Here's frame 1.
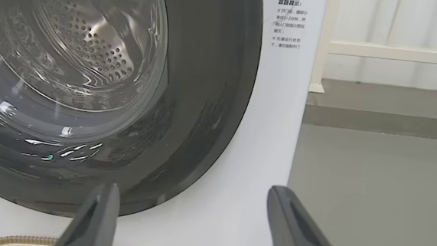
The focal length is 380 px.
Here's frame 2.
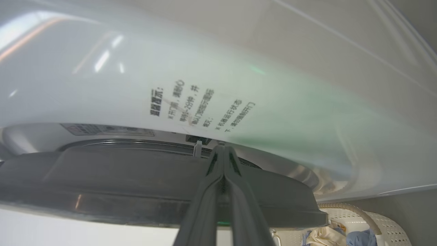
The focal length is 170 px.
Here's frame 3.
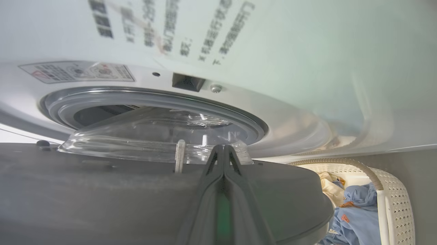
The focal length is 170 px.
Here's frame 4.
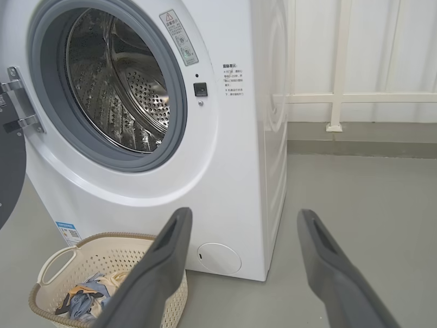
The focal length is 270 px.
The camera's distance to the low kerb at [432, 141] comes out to 103.1 centimetres.
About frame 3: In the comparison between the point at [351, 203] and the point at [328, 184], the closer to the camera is the point at [351, 203].
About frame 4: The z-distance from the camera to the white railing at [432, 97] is 102.3 centimetres.
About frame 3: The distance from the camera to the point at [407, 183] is 31.8 centimetres.
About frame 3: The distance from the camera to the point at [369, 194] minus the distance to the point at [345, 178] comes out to -7.9 centimetres.
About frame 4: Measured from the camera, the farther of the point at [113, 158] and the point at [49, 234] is the point at [49, 234].
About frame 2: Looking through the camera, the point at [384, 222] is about 27.8 centimetres away.
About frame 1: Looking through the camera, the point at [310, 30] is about 38.0 centimetres away.
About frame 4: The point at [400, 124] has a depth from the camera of 121.0 centimetres.
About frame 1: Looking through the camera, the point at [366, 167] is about 105.6 centimetres away.
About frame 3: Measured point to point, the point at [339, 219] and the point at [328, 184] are 9.1 centimetres apart.
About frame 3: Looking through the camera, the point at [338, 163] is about 36.1 centimetres away.
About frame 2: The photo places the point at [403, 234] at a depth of 25.9 centimetres.
